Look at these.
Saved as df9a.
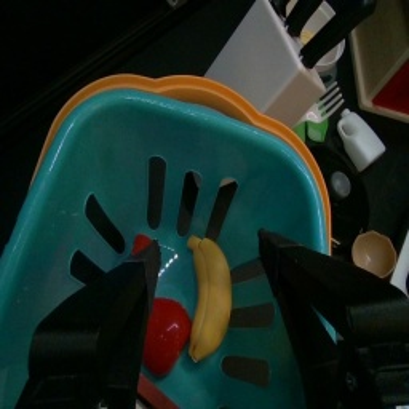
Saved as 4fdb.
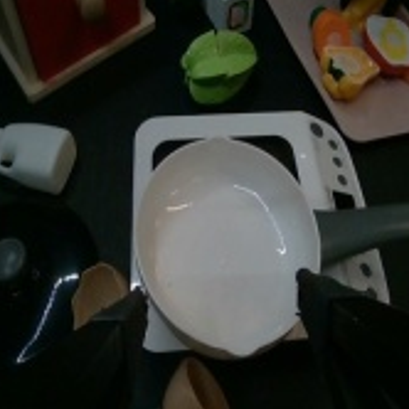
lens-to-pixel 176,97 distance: 37.5 centimeters
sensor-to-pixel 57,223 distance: 30.5 centimeters
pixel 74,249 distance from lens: 29.5 centimeters
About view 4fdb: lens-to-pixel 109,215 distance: 31.5 centimeters
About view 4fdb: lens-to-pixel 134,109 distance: 36.7 centimeters
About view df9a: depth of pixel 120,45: 36.8 centimeters
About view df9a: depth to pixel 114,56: 36.5 centimeters
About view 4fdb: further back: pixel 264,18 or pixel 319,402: pixel 264,18
